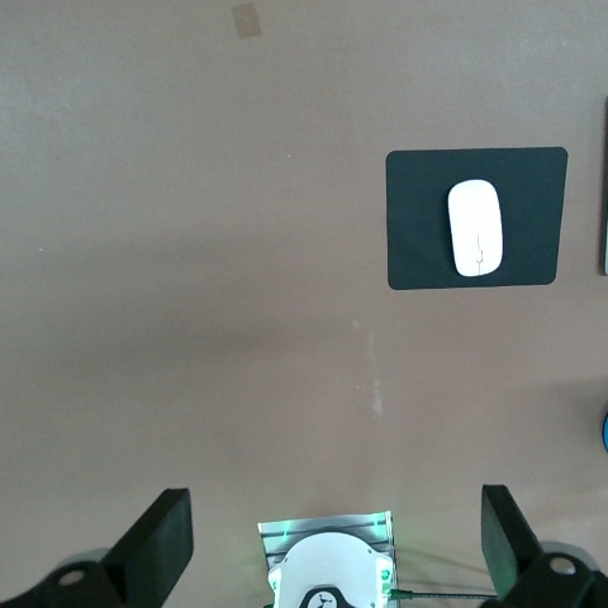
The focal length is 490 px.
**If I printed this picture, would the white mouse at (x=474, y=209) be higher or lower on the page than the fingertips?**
higher

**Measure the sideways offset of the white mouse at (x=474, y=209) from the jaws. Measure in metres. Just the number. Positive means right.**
0.127

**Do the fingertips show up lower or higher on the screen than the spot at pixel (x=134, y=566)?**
higher

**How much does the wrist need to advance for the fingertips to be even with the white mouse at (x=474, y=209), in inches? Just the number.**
15.8

